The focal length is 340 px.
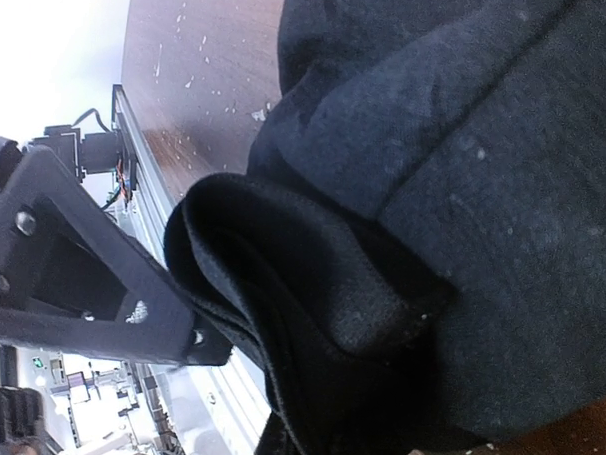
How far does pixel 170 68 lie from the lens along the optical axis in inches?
9.37

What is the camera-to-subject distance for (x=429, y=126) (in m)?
0.064

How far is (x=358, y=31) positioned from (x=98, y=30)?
64.2 cm

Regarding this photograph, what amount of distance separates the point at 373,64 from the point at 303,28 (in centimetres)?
3.2

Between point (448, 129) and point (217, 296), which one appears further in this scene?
point (217, 296)

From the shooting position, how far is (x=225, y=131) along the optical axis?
161mm

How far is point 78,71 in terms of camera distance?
515mm

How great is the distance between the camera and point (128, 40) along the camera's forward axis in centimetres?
44.8

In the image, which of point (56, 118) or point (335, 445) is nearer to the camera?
point (335, 445)

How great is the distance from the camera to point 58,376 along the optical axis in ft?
8.992

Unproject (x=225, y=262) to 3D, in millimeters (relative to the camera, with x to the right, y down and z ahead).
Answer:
(-19, 9, 83)

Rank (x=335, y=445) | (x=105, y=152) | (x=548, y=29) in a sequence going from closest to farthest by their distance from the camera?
(x=548, y=29)
(x=335, y=445)
(x=105, y=152)

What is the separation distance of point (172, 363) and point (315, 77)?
0.091m

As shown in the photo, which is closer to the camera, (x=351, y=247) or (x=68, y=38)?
(x=351, y=247)

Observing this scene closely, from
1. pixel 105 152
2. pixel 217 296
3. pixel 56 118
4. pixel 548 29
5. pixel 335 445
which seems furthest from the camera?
pixel 56 118

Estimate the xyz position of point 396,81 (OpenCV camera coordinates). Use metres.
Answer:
(0.021, -0.032, 0.069)

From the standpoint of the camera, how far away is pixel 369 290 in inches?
2.60

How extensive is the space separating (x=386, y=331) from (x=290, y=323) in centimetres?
2.2

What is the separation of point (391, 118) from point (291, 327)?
5.1 cm

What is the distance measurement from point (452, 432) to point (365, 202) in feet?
0.210

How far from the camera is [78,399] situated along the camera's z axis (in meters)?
2.581

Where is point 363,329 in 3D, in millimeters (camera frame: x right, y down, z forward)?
(12, 20, 65)

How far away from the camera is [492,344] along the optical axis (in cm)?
6.1
